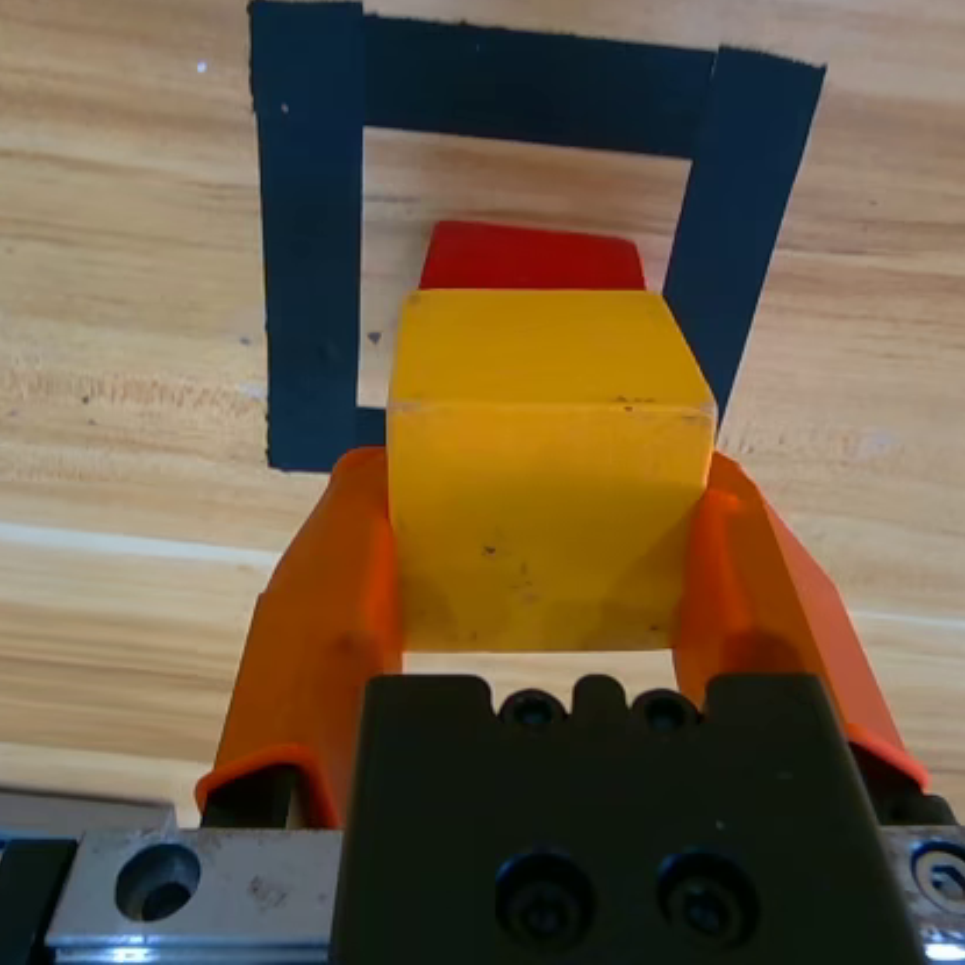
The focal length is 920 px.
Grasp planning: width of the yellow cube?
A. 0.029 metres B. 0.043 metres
B
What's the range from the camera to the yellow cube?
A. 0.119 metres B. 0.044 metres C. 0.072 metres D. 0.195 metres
A
